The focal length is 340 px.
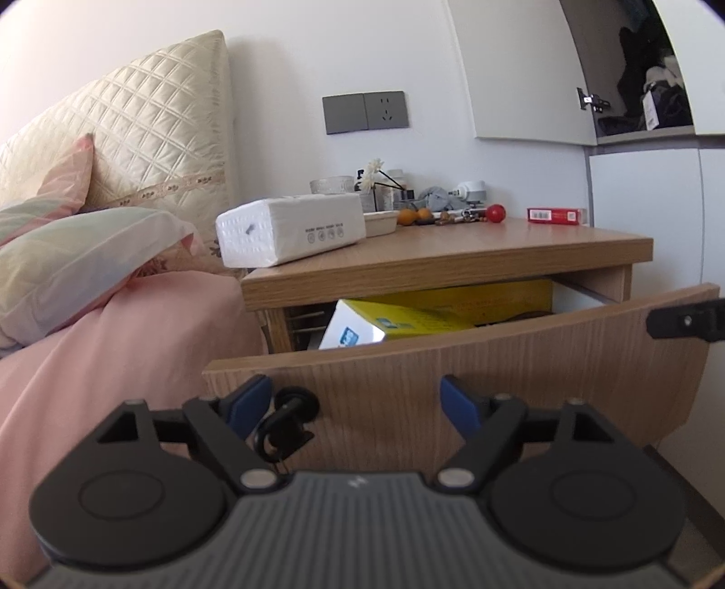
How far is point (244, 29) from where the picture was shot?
528mm

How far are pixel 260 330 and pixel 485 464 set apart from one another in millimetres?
480

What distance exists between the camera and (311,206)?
298mm

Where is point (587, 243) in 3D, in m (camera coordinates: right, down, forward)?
(0.198, -0.050, 0.241)

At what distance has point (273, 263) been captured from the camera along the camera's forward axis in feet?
0.904

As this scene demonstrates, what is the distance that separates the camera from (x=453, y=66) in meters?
0.584

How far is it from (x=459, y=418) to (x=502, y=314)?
0.278 meters

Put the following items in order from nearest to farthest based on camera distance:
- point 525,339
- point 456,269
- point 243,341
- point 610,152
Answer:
point 525,339
point 456,269
point 243,341
point 610,152

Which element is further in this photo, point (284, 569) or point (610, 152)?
point (610, 152)

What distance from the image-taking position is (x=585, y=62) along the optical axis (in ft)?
1.792

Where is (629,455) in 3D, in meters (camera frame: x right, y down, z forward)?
(0.063, 0.036, 0.053)

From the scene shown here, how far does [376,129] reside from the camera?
620 mm

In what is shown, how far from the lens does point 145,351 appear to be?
0.800 ft

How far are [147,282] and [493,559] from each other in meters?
0.439

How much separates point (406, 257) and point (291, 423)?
0.494 ft

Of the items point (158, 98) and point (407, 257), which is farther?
point (158, 98)

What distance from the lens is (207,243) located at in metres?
0.530

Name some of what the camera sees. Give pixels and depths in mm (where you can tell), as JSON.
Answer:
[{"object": "white tissue pack", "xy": [290, 229], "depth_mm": 279}, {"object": "black ring handle", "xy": [290, 417]}, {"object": "red box", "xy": [556, 215], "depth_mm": 393}]
